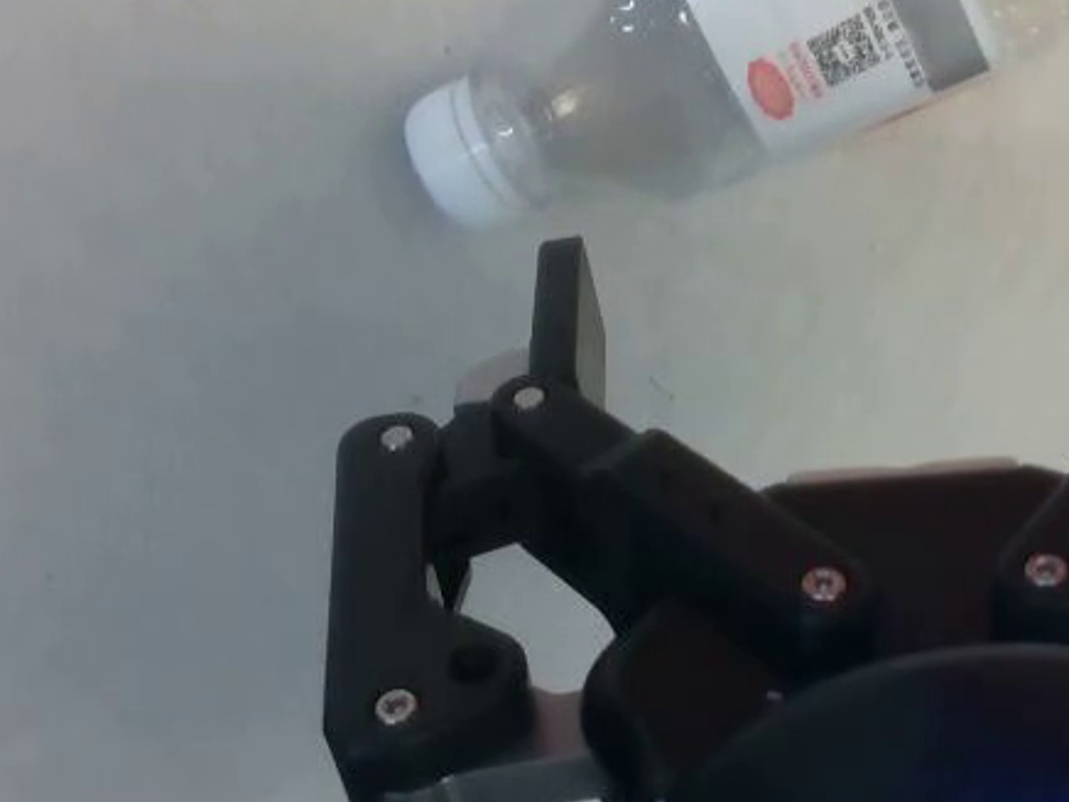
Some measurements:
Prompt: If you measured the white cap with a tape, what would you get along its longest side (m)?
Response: 0.032 m

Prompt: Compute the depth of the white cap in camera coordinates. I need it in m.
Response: 0.326 m

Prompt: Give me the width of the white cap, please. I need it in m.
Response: 0.016 m

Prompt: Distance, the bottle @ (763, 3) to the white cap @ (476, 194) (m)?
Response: 0.079 m

